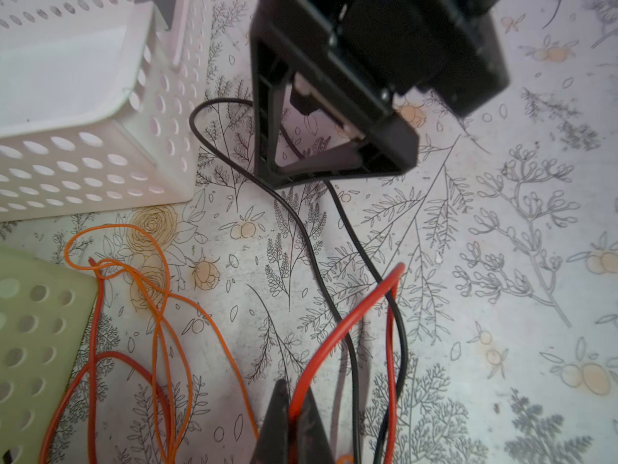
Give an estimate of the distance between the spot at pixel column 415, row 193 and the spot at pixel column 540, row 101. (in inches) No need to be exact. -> Around 4 in, point to point.
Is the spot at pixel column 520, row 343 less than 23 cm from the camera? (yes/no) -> yes
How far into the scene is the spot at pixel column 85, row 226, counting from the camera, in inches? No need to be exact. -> It's roughly 7 in from the lens.
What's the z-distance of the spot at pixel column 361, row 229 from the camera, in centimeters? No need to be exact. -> Approximately 17 cm.
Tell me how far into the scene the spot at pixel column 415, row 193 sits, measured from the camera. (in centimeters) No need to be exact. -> 17 cm from the camera.
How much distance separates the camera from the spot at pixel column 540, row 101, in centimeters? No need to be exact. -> About 18 cm from the camera.
